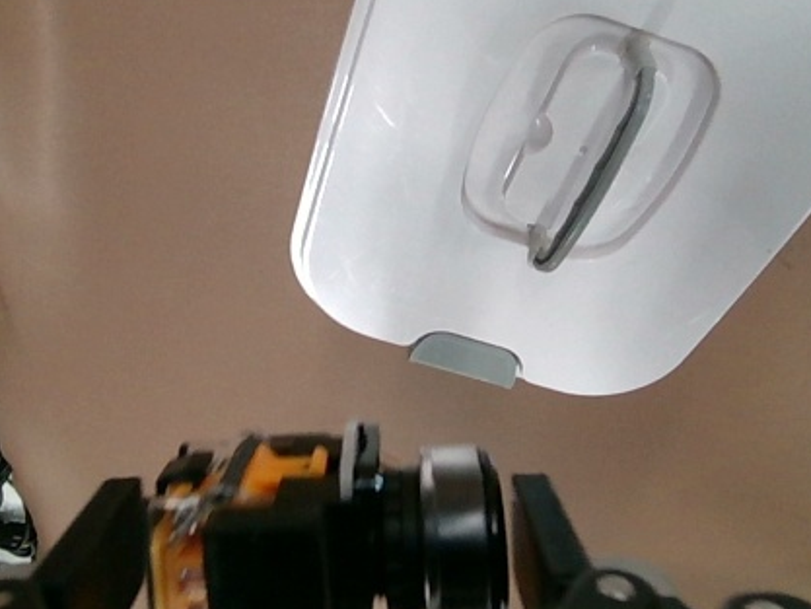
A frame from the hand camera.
- wrist image vertical delta from the tool axis to the box lid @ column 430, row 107: 92 mm up
- the box lid along-axis offset from the gripper tips: 194 mm
- L/R of the box lid w.r.t. gripper: right
